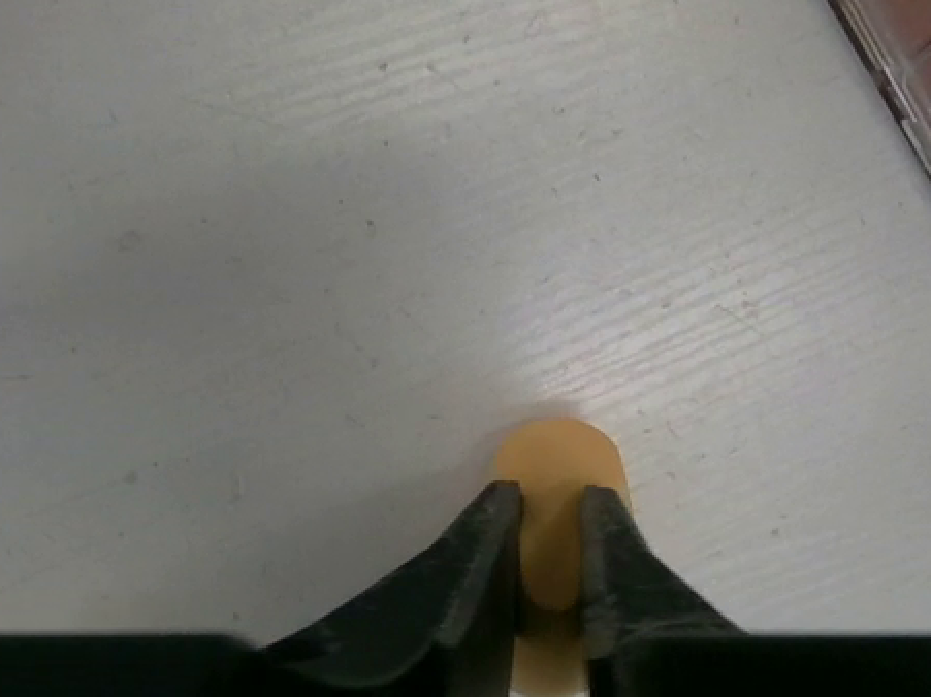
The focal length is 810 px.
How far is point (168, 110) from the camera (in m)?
0.14
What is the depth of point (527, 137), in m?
0.15
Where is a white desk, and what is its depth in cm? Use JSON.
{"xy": [246, 219], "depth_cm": 14.4}
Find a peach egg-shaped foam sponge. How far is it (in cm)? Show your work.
Pixel: (558, 454)
Edge pixels: (554, 416), (580, 692)
Size in pixels = sqrt((580 - 554)^2 + (692 - 416)^2) = 277 px
Real size ≈ 5.3 cm
Distance = focal length * real size / size in pixels = 810 * 5.3 / 277 = 15.5 cm
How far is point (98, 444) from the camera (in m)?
0.15
